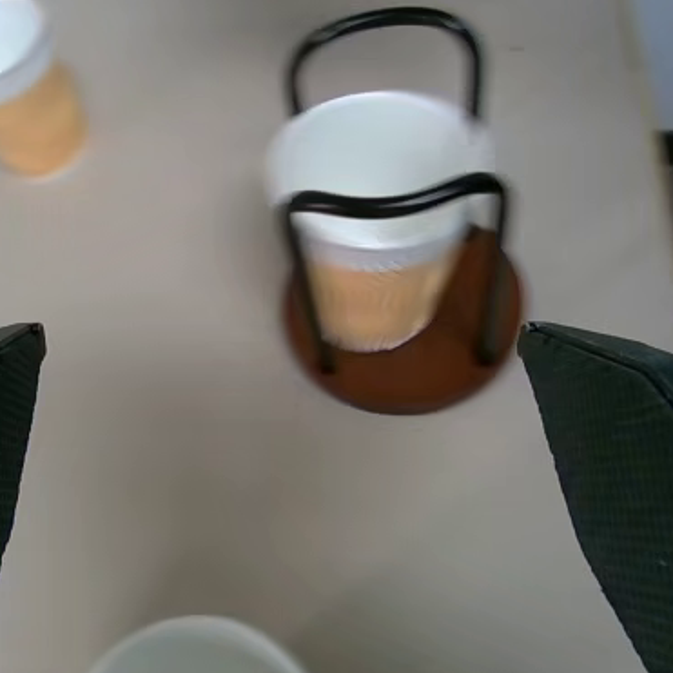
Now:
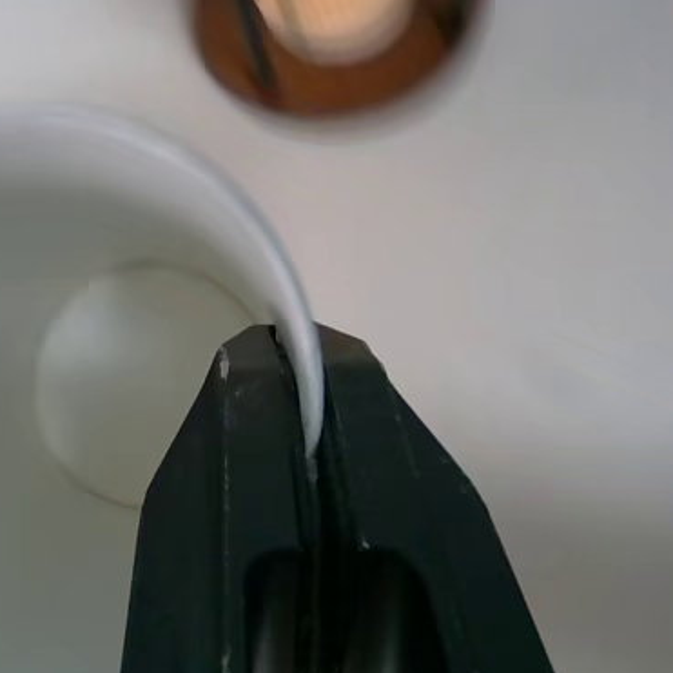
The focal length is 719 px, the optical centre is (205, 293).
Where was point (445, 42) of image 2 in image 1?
[485, 361]
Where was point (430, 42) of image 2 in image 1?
[473, 359]
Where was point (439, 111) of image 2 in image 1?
[474, 416]
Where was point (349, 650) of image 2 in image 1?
on the gripper
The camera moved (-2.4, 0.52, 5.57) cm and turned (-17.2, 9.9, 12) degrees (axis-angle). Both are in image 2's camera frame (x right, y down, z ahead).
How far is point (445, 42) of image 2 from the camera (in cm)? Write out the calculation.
Match in image 1: (485, 361)
Lens distortion: small
Without the rotation = (485, 361) rotated by (17.2, -9.9, -12) degrees = (341, 100)
Disparity in x = 341 − 445 = -104 px
Pixels from centre = 341 − 205 = 136 px
Depth = (focal length × move right − pixels from centre × move ahead) ÷ disparity = (719 × (-2.4) − 136 × 5.57) ÷ (-104) = (-1725.6 − 757.52) ÷ (-104) = -2483.12 ÷ (-104) = 23.9 cm
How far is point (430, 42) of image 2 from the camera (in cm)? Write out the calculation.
Match in image 1: (473, 359)
Lens distortion: small
Without the rotation = (473, 359) rotated by (17.2, -9.9, -12) degrees = (329, 100)
Disparity in x = 329 − 430 = -101 px
Pixels from centre = 329 − 205 = 124 px
Depth = (focal length × move right − pixels from centre × move ahead) ÷ disparity = (719 × (-2.4) − 124 × 5.57) ÷ (-101) = (-1725.6 − 690.68) ÷ (-101) = -2416.28 ÷ (-101) = 23.9 cm
